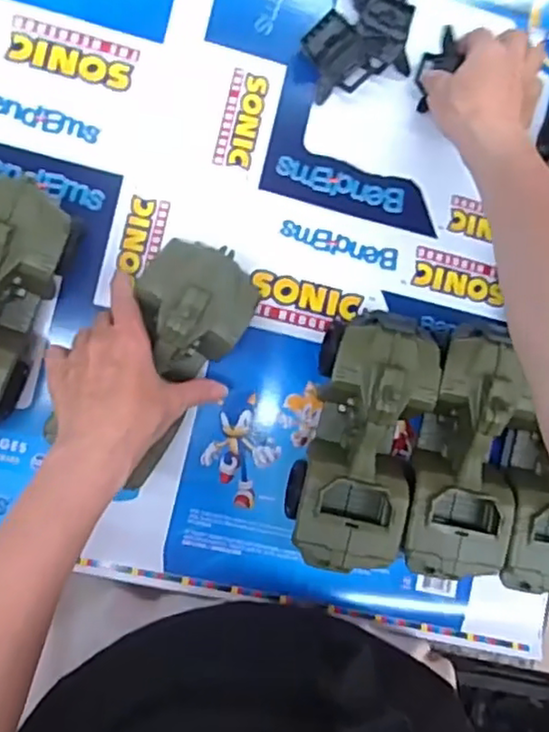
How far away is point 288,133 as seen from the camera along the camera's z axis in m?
0.513

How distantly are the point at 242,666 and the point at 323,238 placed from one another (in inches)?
12.57

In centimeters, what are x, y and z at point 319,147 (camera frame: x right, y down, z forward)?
(3.6, -17.6, 51.8)

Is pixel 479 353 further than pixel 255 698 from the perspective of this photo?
Yes

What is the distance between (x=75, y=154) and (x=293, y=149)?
16.9 cm

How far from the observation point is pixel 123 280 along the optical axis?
455mm

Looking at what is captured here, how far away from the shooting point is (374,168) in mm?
524

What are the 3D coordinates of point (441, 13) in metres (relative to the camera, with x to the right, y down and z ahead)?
(0.134, -0.283, 0.514)

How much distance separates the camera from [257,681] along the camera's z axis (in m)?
0.334

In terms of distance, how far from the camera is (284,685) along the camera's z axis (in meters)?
0.328

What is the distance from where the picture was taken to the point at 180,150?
0.504m

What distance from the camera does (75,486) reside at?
355 millimetres

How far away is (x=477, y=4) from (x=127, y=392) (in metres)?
0.426

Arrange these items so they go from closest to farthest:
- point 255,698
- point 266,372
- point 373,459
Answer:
point 255,698 < point 373,459 < point 266,372

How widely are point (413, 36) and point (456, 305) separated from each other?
0.717 ft

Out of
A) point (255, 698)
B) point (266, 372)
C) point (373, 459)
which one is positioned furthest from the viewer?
point (266, 372)

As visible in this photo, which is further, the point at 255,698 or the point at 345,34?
the point at 345,34

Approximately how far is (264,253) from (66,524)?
26.3 centimetres

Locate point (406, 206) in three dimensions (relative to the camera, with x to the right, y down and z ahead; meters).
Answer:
(0.108, -0.131, 0.528)

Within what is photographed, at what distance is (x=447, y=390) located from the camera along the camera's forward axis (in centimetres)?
46.8

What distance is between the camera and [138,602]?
488 mm

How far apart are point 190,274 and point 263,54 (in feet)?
0.672

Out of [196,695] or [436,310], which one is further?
[436,310]
